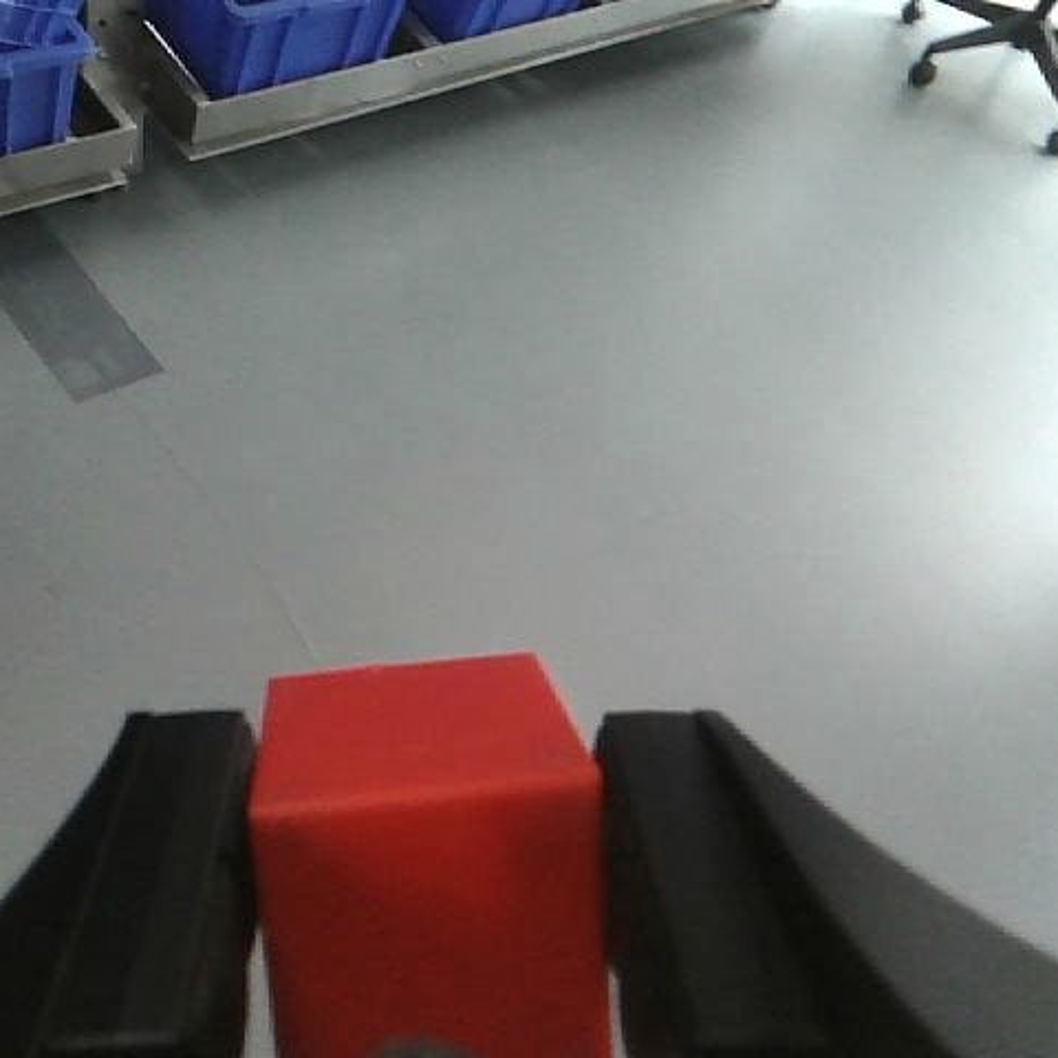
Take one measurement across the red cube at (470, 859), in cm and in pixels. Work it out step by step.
True span ≈ 3.5 cm
Edges: (254, 871), (601, 853)
Apparent span = √((601 − 254)² + (871 − 853)²) = 347 px
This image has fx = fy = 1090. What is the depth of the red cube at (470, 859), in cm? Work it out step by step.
Depth = focal length × true span / apparent span = 1090 × 3.5 / 347 = 11.0 cm
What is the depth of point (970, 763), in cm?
137.4
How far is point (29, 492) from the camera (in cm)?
133.3
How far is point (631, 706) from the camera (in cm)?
133.5
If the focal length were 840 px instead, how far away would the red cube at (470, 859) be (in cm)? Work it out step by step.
Depth = focal length × true span / apparent span = 840 × 3.5 / 347 = 8.5 cm
